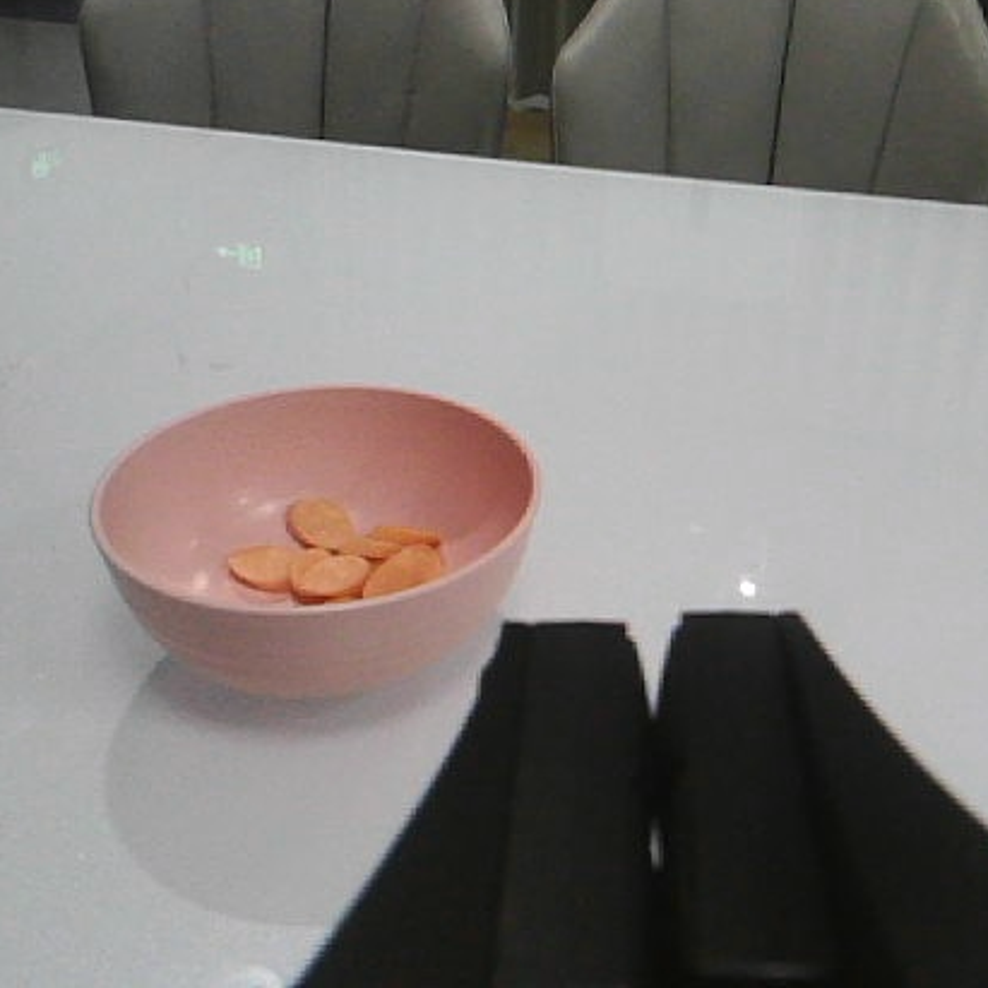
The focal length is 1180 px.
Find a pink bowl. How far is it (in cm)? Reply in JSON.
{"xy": [207, 484], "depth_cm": 39.6}
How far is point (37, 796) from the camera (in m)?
0.325
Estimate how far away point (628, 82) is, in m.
1.272
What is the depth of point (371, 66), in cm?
138.8
